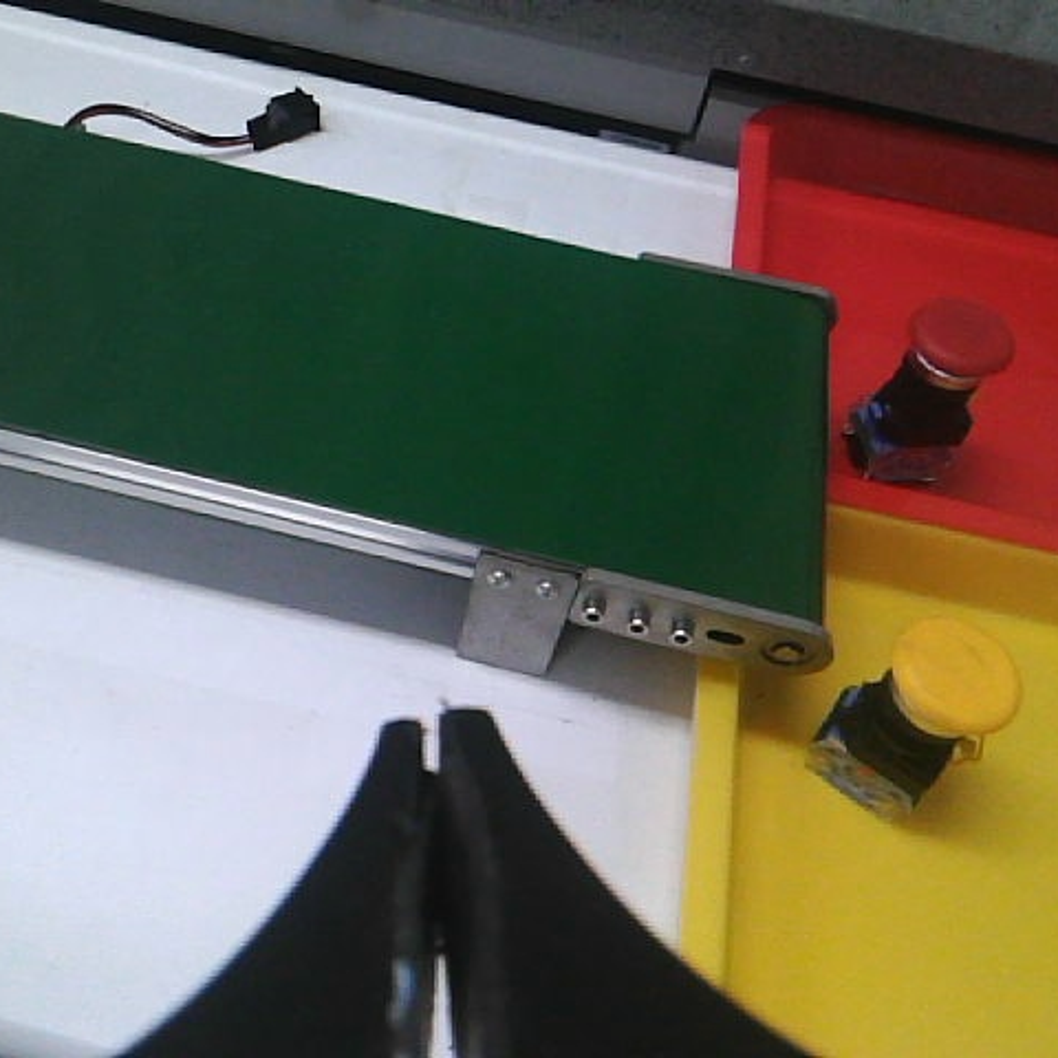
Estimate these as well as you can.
From the image, the width of the yellow button at (955, 677) is estimated at 0.036 meters.
Between the yellow tray at (970, 926) and the red tray at (887, 214), the object deeper in the scene is the red tray.
Between the yellow button at (955, 677) and the red button at (959, 336), the one lying at greater depth is the red button.
